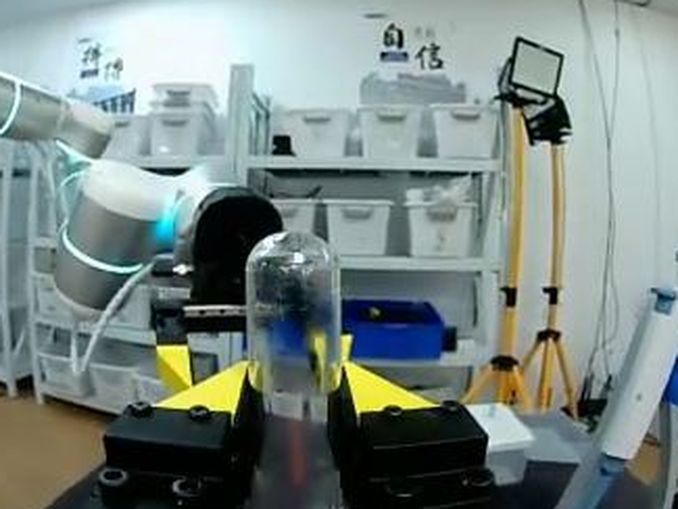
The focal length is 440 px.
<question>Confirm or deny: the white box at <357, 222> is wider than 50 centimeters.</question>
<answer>no</answer>
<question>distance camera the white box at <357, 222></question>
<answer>71.9 inches</answer>
